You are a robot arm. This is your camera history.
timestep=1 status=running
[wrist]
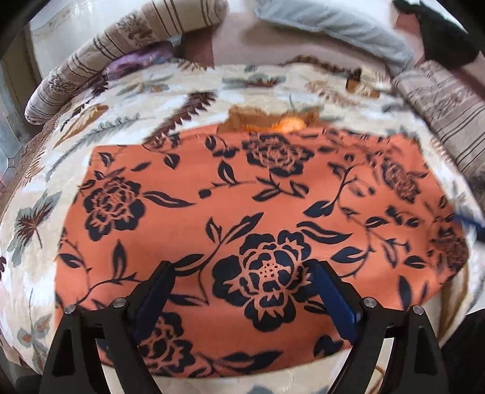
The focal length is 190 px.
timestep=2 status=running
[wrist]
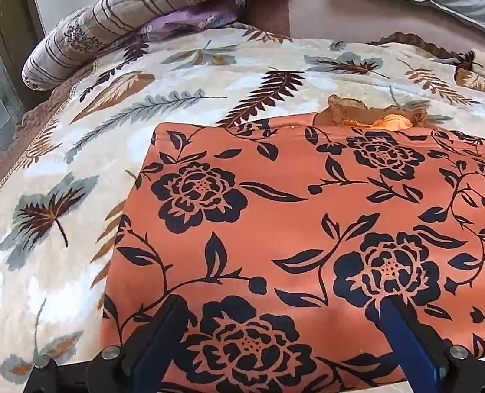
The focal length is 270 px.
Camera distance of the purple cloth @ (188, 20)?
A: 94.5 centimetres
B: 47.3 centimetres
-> B
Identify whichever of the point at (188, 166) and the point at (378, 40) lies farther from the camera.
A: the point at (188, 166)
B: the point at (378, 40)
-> B
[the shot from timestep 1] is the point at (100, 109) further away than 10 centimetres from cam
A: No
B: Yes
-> B
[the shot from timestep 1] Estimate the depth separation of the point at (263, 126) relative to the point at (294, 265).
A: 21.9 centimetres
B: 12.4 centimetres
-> B
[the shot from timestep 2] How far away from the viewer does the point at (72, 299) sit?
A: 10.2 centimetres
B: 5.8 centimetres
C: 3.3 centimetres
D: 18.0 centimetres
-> D
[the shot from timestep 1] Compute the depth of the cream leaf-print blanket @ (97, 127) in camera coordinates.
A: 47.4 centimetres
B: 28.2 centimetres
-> B
